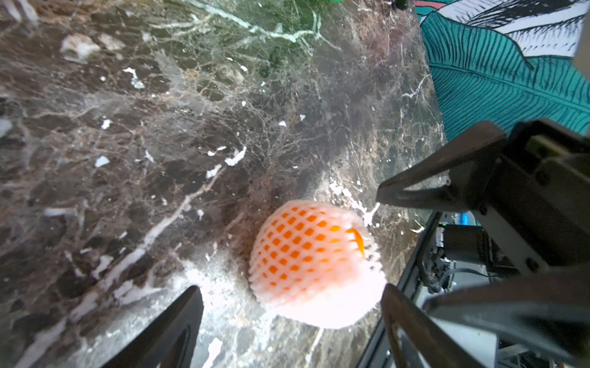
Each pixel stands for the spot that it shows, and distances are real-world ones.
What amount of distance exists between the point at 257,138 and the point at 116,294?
13.0cm

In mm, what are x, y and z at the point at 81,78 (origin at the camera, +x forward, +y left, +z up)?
(111, 112, 50)

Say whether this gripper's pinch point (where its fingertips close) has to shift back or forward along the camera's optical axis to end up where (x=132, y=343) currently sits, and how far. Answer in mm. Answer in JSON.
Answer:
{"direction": "back", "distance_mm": 32}

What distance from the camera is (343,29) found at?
0.275 meters

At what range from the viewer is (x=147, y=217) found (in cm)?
12.4

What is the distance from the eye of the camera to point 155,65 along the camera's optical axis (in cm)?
13.4

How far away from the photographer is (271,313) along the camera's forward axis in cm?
17.0

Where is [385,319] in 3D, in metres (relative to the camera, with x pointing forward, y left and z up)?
(0.092, -0.043, -0.059)

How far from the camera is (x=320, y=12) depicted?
9.79 inches

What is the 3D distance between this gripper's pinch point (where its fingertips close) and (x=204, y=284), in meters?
0.075

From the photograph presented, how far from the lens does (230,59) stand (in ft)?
0.551

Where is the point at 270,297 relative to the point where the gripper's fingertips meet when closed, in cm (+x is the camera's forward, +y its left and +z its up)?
(3.7, 1.2, -2.0)

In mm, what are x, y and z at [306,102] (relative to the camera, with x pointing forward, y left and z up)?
(219, -18, 76)

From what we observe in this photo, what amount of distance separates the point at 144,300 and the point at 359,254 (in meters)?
0.128

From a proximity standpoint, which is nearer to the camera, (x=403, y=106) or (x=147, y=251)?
(x=147, y=251)

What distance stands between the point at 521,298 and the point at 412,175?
0.074 m

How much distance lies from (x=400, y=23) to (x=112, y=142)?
0.503m

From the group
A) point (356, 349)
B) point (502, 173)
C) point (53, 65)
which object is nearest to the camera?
point (53, 65)

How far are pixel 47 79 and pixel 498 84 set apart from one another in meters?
0.730

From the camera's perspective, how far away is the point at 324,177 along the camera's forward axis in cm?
22.5

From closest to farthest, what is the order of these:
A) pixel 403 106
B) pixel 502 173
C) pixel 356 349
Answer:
pixel 502 173 < pixel 356 349 < pixel 403 106

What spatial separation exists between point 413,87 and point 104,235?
0.505 metres

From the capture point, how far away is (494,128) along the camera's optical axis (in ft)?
0.413

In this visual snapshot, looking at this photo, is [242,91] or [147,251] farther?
[242,91]

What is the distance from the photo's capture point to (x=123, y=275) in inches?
4.52

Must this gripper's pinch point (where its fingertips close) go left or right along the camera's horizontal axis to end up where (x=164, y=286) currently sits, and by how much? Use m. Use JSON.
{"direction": "left", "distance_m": 0.076}

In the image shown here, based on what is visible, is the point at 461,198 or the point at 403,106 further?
the point at 403,106
